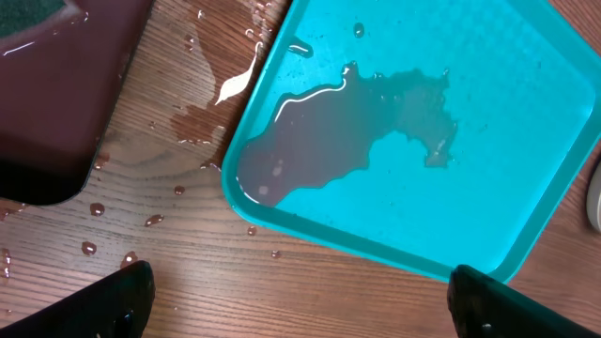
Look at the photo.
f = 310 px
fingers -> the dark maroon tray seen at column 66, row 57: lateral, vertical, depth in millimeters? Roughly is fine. About 154 millimeters left, 51 millimeters up and 140 millimeters forward.
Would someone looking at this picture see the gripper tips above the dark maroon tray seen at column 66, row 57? No.
